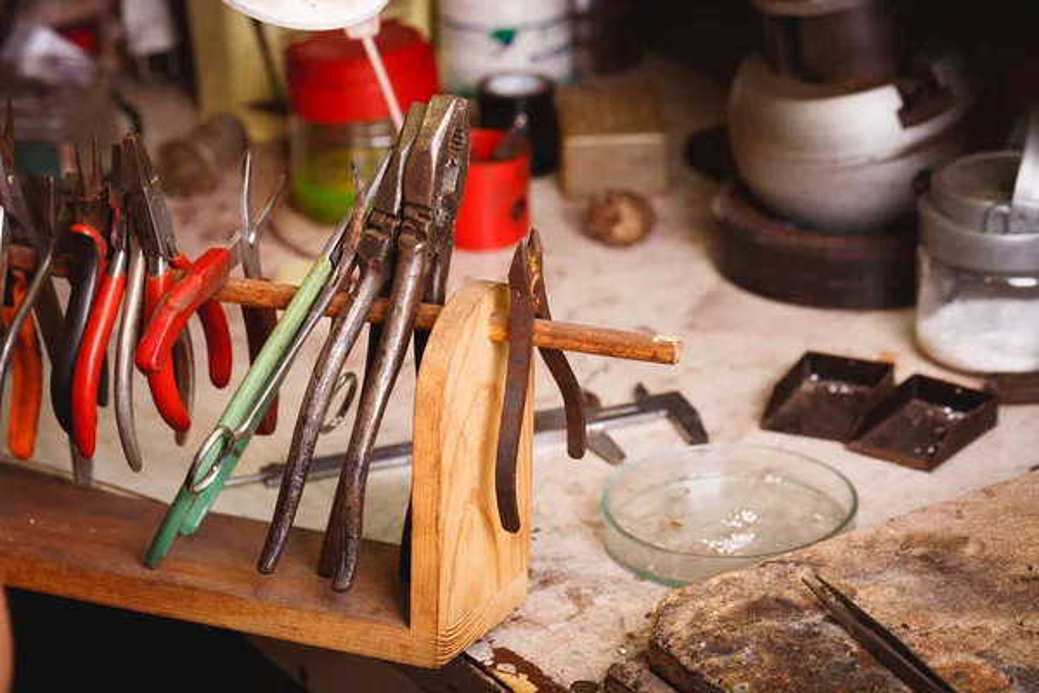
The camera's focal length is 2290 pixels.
Would the hanging hand tool located at (406, 300) be more than 200 cm from the camera in this shot? (yes/no)
Answer: No
please estimate depth for the long nose pliers located at (161, 284)
I need it in centimetres. Tell me briefly.
Answer: Around 91.2 cm.
In this picture, how far from the camera is point (343, 9)? I need it in centimetres. Tell me briefly.
Answer: Somewhere near 88.9 cm.
Which is the far one, the glass bowl located at (721, 510) or the green handled tool located at (262, 382)? Answer in a sentence.
Answer: It would be the glass bowl.
